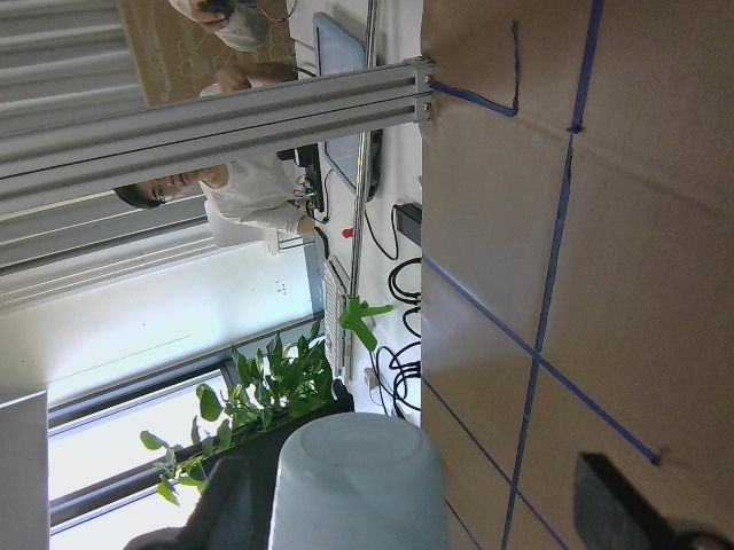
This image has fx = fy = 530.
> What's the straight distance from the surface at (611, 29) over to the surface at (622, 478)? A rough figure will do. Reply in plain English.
The actual distance between the surface at (611, 29) and the surface at (622, 478) is close to 358 millimetres.
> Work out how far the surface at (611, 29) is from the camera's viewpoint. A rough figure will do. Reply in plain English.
Along the camera's viewing axis, the surface at (611, 29) is 382 millimetres out.
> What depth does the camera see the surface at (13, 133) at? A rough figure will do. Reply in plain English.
The camera sees the surface at (13, 133) at a depth of 448 millimetres.
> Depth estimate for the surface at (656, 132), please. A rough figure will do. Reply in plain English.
The range from the camera to the surface at (656, 132) is 374 millimetres.
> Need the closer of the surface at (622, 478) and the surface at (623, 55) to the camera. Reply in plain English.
Depth-wise, of the surface at (622, 478) and the surface at (623, 55), the nearer is the surface at (622, 478).
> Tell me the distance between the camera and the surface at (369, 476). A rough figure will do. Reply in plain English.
By my estimate, the surface at (369, 476) is 171 millimetres from the camera.
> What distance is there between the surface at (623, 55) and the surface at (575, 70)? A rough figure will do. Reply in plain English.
The straight-line distance between the surface at (623, 55) and the surface at (575, 70) is 46 millimetres.
